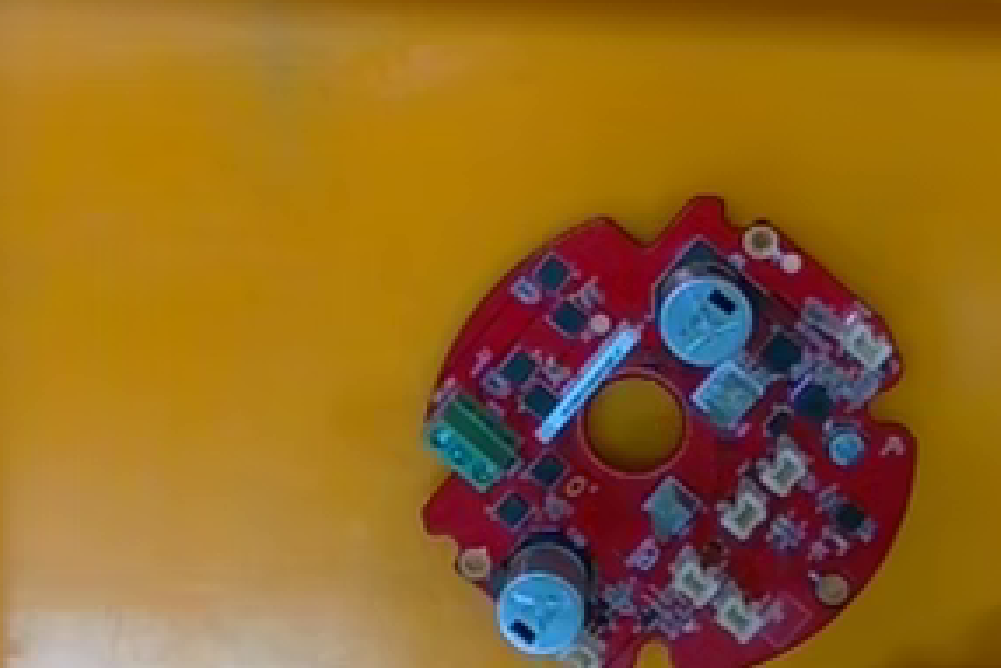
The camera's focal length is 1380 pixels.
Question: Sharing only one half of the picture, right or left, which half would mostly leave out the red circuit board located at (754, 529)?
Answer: Left

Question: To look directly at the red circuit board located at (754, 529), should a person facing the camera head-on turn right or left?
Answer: Left

